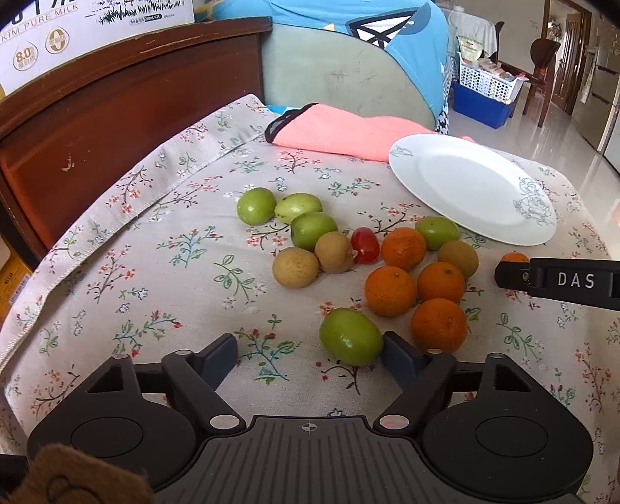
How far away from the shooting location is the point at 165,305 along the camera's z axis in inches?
7.27

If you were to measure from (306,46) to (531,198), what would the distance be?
418mm

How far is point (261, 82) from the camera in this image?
0.454m

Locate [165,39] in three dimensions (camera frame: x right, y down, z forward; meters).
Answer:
(-0.164, -0.257, 0.218)

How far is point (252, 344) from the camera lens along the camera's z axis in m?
0.167

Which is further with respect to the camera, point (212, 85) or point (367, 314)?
point (212, 85)

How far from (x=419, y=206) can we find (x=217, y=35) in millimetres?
345

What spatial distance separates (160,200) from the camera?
0.905ft

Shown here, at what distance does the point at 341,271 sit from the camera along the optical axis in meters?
0.195

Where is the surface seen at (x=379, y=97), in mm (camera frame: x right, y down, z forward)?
(114, -285, 412)

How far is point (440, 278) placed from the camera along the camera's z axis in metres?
0.166

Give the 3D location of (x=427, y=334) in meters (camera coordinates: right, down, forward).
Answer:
(0.064, 0.036, 0.146)

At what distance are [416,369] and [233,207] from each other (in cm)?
20.9

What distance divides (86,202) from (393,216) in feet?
1.010

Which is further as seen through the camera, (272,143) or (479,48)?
(479,48)

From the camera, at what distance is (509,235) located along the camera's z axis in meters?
0.214

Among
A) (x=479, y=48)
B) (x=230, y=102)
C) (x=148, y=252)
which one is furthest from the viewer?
(x=479, y=48)

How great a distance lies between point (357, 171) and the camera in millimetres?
298

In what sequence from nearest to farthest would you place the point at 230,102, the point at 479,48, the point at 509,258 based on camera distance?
the point at 509,258 < the point at 230,102 < the point at 479,48

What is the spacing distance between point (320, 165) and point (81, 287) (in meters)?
0.271

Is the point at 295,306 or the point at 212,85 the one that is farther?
the point at 212,85

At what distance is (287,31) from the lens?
378 mm

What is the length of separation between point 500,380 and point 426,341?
0.225ft
